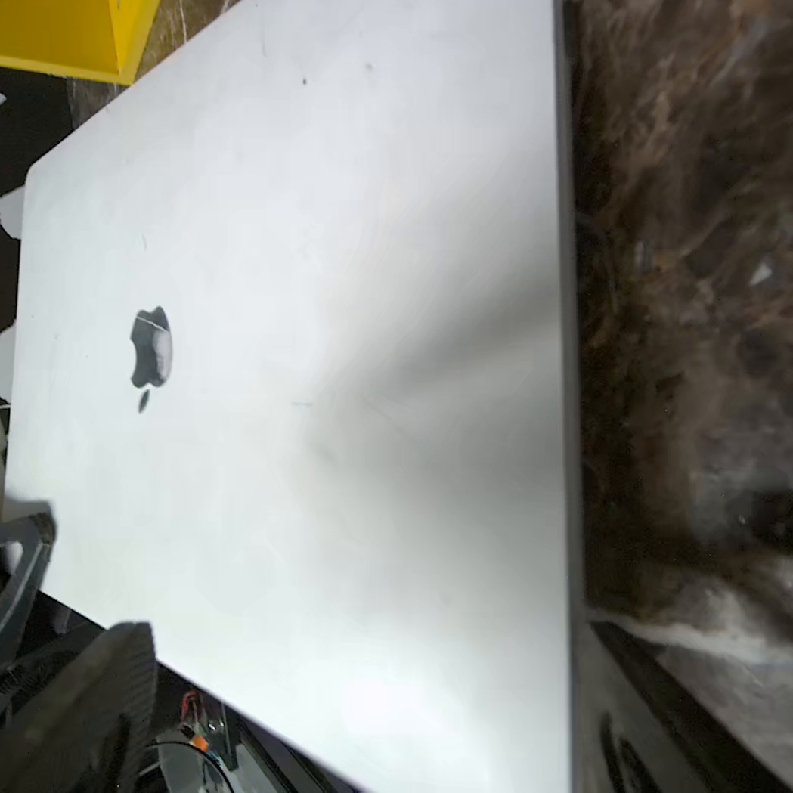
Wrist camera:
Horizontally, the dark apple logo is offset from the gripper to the left.
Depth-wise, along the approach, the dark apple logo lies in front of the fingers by 4.9 inches.
